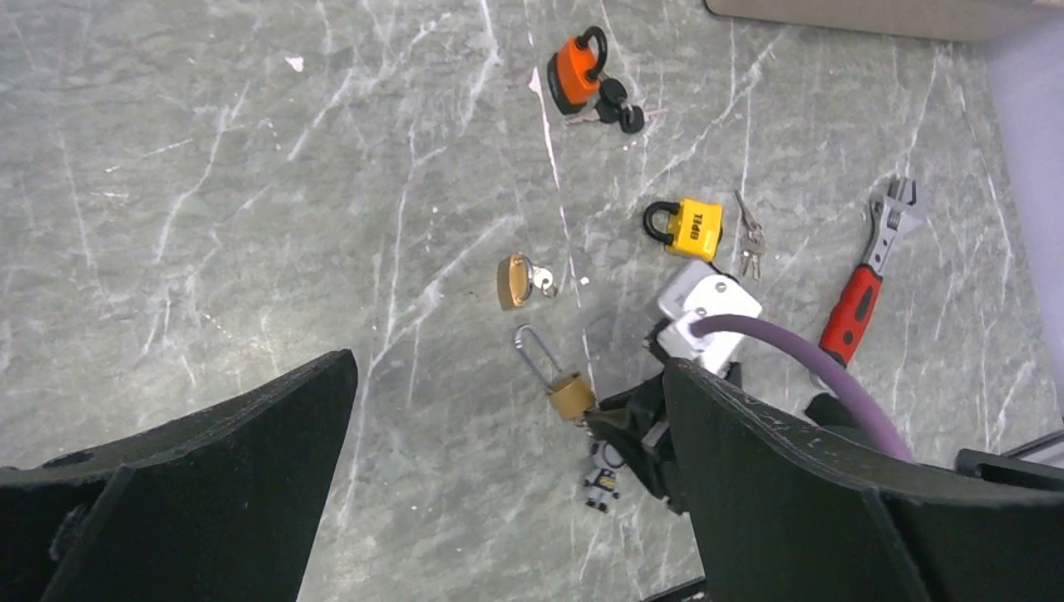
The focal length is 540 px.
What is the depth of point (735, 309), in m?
0.265
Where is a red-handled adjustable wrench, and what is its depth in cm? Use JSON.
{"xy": [896, 213], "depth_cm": 54.8}
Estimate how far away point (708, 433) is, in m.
0.113
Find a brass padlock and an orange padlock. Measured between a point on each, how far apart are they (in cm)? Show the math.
Brass padlock: pixel (570, 394), depth ≈ 40.0 cm
Orange padlock: pixel (574, 68), depth ≈ 40.0 cm
Offset in the image plane ≈ 24.1 cm
Depth offset = 40.0 - 40.0 = 0.0 cm
Distance = √(offset in the image plane² + depth offset²) = √(24.1² + 0.0²) = 24.1 cm
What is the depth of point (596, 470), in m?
0.416
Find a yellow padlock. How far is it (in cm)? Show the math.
Pixel: (693, 232)
Edges: (677, 253), (687, 198)
Size in the image = √((687 - 677)² + (253 - 198)²) = 56 px
Actual size ≈ 4.6 cm
Distance = focal length × actual size / size in the image = 540 × 4.6 / 56 = 44.4 cm
